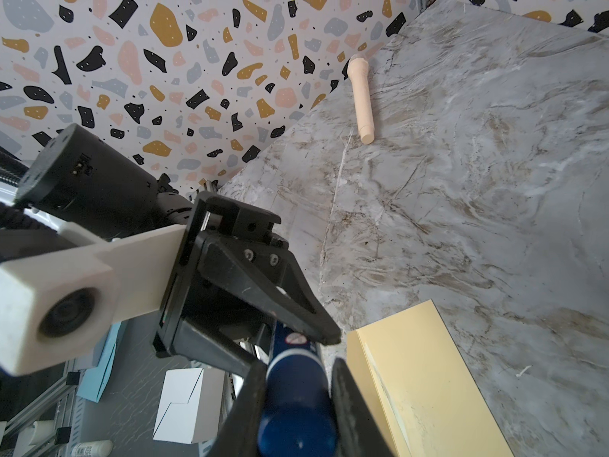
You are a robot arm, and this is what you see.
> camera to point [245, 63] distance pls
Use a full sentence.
Measured from the camera, point [245, 63] is 60.4 centimeters away.
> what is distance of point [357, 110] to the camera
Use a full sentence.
Point [357, 110] appears at a camera distance of 53.4 centimeters.
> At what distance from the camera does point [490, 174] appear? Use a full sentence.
The distance from the camera to point [490, 174] is 38.1 centimeters.
